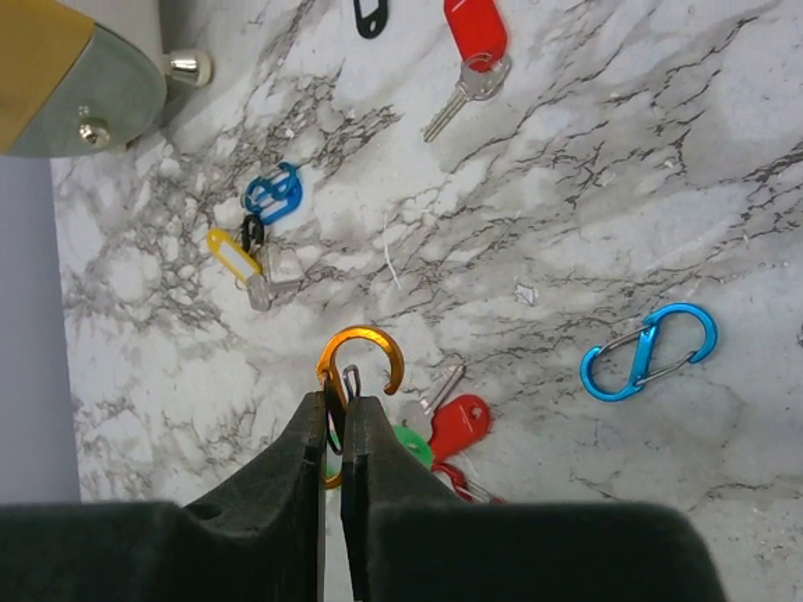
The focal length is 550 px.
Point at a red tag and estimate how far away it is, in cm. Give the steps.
Pixel: (462, 419)
Edges: (445, 404), (468, 445)
Size in pixels = √((468 − 445)² + (445 − 404)²) = 47 px
Actual size ≈ 2.2 cm
Distance = focal length × actual size / size in pixels = 550 × 2.2 / 47 = 25.7 cm
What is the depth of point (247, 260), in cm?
36.7
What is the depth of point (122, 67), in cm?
35.2
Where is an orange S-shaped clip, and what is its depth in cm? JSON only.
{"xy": [328, 376], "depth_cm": 14.8}
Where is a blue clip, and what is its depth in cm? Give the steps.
Pixel: (645, 335)
Edges: (583, 383), (711, 319)
Size in pixels = √((711 − 583)² + (383 − 319)²) = 143 px
Actual size ≈ 5.1 cm
Distance = focal length × actual size / size in pixels = 550 × 5.1 / 143 = 19.6 cm
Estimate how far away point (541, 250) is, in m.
0.233
